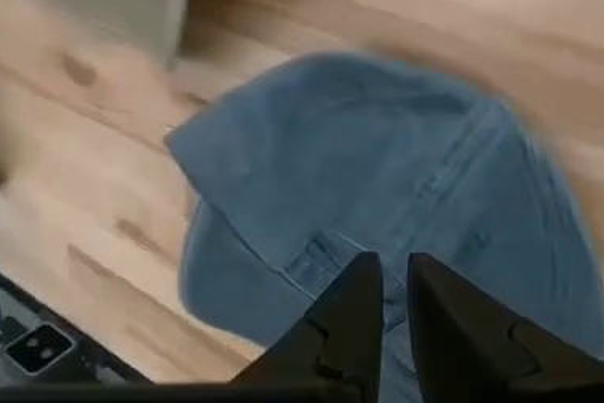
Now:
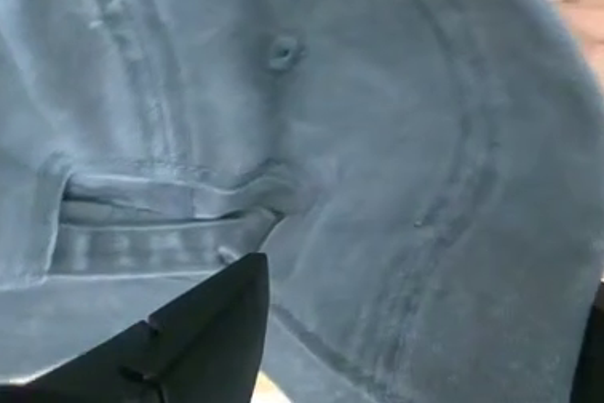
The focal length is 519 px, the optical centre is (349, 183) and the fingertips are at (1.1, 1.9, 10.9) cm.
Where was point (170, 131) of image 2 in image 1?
[405, 238]
